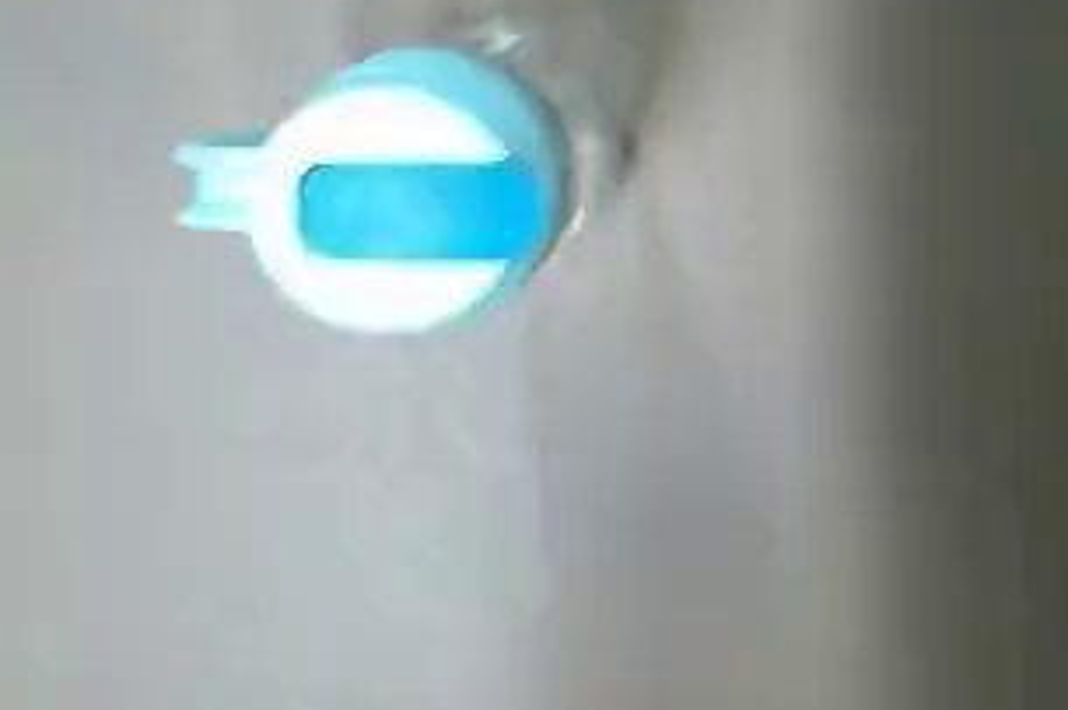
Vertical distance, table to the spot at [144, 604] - 0mm
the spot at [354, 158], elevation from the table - 191mm
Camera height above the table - 486mm
